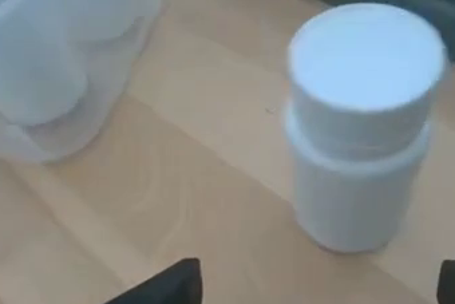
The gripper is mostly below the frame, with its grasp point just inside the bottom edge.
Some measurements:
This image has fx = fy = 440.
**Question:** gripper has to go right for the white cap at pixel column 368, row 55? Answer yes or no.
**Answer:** yes

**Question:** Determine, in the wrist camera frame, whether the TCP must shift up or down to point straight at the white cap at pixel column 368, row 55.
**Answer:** Move up in the image.

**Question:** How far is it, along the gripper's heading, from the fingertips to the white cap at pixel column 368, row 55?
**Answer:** Roughly 19 mm.

